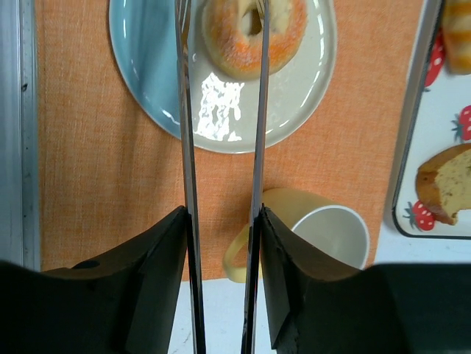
Nudge the doughnut @ <224, 37> a little leftward in the picture: are the yellow mug @ <324, 228> and the doughnut @ <224, 37> then further apart or closer together? Further apart
If a tool must reach the yellow mug @ <324, 228> from the side facing the doughnut @ <224, 37>, is that left or right, from the camera's view? Left
